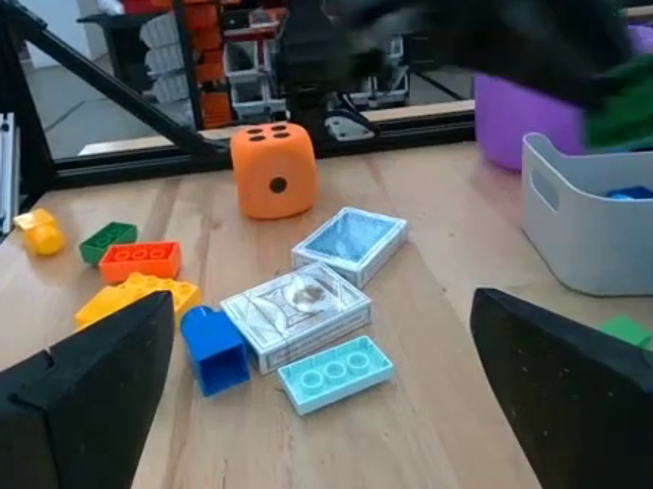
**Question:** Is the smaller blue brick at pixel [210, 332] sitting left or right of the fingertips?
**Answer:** Left

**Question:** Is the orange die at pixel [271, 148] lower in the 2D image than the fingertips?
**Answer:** Nope

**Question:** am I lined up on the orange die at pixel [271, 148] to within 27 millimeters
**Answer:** Nope

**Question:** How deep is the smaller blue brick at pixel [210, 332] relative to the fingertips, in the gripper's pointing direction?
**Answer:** 166 millimeters

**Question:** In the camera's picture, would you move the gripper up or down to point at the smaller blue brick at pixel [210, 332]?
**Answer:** Down

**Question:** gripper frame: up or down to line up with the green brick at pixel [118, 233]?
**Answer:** Down

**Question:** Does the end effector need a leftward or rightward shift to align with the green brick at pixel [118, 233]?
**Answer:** Left

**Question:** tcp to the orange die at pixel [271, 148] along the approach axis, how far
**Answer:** 352 millimeters

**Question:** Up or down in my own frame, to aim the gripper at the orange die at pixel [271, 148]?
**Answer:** Down

